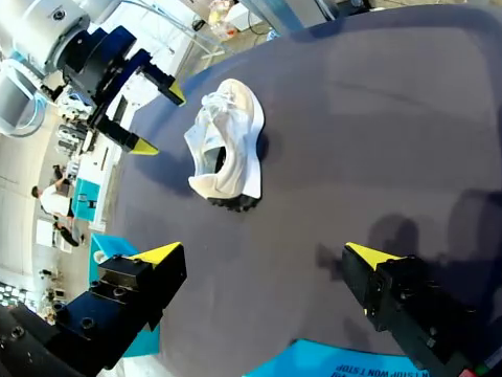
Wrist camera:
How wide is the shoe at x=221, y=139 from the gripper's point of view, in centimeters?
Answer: 13.7 centimeters
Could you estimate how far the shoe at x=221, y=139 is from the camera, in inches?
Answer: 14.8 inches
